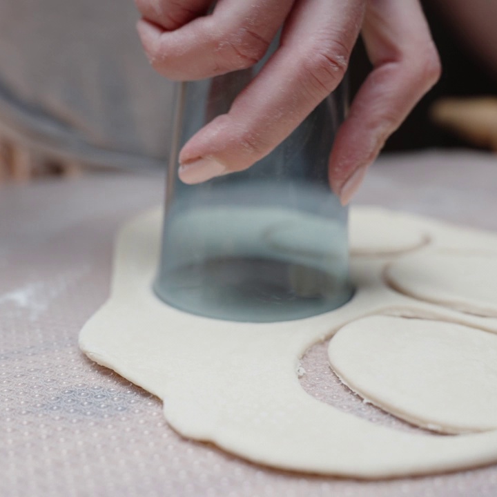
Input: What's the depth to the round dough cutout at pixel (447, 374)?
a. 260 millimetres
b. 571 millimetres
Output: a. 260 millimetres
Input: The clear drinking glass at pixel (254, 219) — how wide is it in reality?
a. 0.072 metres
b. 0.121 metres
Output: a. 0.072 metres
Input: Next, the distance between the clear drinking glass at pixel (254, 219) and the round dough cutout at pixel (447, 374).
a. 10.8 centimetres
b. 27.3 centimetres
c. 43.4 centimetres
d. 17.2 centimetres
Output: a. 10.8 centimetres
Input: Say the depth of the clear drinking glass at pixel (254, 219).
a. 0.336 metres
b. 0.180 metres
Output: a. 0.336 metres
